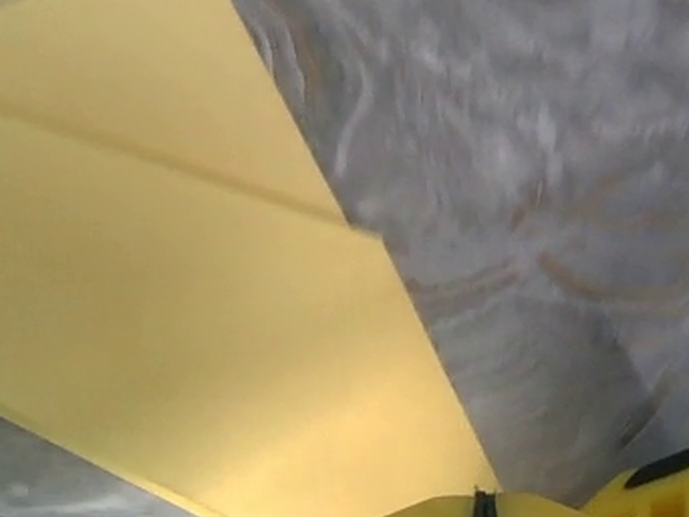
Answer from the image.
Operator: What's the z-distance of the paper at pixel 121,258 from the camera? Roughly is fine. Don't use digits.
Robot: one hundred twenty-six millimetres
Operator: Check whether the point at 105,69 lies at a greater depth than the point at 661,59.
Robot: no
Operator: Is the point at 361,147 located more distant from the camera compared to the point at 15,165?
Robot: yes
Operator: Who's farther from the camera here, the point at 101,385 or the point at 486,423?
Robot: the point at 486,423
Operator: what depth is the point at 645,250 at
Roughly is fine. Don't use digits.
Robot: one hundred seventy-eight millimetres
Operator: Estimate how far the point at 101,385 lies from the paper at pixel 121,258 in the physical scene. Roughly is fine. Don't use digits.
Robot: nineteen millimetres
